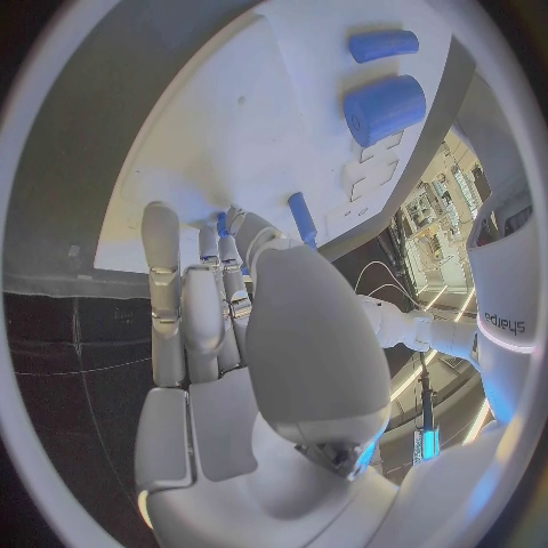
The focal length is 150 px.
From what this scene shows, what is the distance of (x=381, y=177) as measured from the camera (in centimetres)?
14.4

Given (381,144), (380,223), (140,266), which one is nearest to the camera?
(381,144)

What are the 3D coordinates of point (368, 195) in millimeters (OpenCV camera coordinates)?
(165, -104, 213)

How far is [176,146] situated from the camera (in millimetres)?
71

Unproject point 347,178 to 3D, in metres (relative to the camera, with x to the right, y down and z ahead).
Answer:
(0.088, -0.085, 0.147)

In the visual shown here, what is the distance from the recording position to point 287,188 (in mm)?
144

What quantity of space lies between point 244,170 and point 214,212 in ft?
0.149

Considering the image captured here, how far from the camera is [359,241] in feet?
1.881

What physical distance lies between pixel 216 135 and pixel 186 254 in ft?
0.445

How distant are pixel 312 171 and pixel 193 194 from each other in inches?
4.30

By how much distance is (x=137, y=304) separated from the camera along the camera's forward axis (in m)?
0.597

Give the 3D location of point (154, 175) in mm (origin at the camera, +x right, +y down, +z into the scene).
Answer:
(-77, -53, 79)

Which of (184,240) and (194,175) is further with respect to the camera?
(184,240)

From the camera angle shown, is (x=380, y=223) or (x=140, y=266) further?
(x=380, y=223)

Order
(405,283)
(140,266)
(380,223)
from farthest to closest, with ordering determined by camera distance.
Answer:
(405,283) > (380,223) > (140,266)

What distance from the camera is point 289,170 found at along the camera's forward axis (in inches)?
4.88

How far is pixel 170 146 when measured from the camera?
2.73 inches

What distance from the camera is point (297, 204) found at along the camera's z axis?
140 mm

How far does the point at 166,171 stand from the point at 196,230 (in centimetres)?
6.8

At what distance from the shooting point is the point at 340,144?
112mm

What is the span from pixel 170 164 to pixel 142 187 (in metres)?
0.028

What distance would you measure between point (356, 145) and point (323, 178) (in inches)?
1.81

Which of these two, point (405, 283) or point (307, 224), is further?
point (405, 283)
